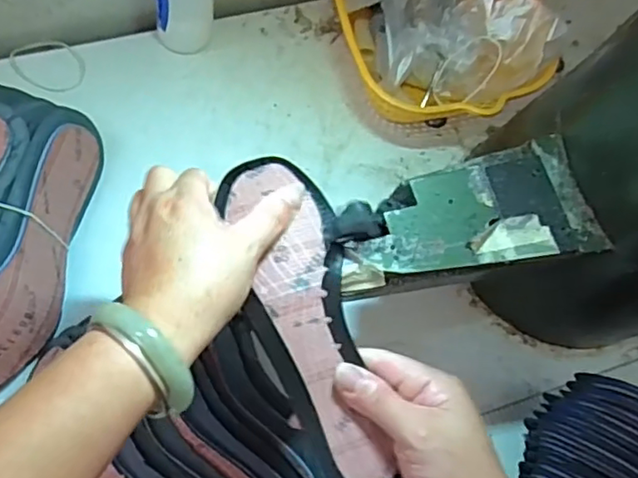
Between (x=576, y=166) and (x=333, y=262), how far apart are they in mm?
188

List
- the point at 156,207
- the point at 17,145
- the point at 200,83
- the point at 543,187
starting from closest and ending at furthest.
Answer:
the point at 156,207 < the point at 543,187 < the point at 17,145 < the point at 200,83

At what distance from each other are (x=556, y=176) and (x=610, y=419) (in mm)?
208

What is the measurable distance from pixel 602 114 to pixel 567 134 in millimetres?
28

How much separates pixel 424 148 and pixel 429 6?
5.57 inches

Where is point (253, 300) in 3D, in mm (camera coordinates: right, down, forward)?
(-40, 37, 366)

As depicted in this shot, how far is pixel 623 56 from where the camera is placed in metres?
0.41

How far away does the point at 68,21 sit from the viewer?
601 millimetres

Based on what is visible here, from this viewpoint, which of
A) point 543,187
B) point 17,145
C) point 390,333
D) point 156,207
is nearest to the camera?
point 156,207

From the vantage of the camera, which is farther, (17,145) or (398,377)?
(17,145)

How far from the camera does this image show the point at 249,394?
48.9cm

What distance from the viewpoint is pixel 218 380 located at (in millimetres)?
482

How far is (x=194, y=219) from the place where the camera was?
1.100 feet

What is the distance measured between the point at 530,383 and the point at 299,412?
29.8 centimetres

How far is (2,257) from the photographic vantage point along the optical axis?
1.496 feet

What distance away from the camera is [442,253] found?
399 millimetres

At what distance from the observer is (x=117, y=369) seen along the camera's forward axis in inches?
11.25

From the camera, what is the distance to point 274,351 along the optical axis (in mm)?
366

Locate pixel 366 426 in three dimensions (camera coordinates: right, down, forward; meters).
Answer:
(0.028, 0.111, 0.367)

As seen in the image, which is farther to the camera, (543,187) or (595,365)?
(595,365)

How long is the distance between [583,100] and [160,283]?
0.31m

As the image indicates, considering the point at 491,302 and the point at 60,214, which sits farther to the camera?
the point at 491,302

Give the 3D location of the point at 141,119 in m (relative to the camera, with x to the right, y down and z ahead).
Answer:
(-0.174, -0.117, 0.589)
